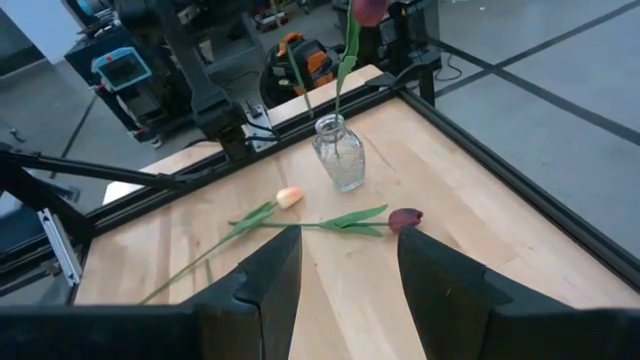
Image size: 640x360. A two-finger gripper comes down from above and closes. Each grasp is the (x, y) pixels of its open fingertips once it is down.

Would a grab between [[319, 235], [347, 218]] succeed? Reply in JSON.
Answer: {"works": false, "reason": "finger_hits_object"}

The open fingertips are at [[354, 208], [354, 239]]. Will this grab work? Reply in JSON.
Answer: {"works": true}

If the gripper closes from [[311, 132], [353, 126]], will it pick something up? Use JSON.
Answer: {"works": true}

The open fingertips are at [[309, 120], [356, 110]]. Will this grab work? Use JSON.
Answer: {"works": false, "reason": "misses"}

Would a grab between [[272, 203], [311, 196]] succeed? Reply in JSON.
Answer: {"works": true}

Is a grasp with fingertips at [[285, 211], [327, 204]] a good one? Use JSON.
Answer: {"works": false, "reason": "misses"}

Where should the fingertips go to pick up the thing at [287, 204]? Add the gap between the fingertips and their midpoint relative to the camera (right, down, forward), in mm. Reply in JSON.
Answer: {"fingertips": [[276, 209], [306, 191]], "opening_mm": 61, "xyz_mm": [-53, 32, 570]}

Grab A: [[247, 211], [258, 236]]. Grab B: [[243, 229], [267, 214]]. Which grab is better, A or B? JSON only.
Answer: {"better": "A", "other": "too_narrow"}

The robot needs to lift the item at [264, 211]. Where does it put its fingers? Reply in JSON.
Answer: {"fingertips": [[254, 239], [260, 200]]}

